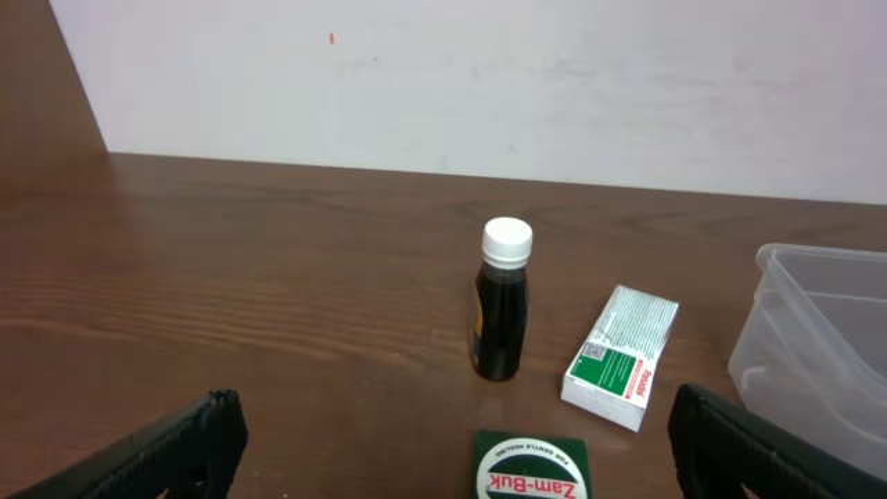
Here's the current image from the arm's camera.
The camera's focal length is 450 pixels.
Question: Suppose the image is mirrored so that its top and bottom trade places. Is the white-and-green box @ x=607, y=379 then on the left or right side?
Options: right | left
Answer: right

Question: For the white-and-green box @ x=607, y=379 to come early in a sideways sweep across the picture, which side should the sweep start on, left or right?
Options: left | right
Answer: right

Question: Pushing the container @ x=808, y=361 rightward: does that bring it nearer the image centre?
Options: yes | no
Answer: no

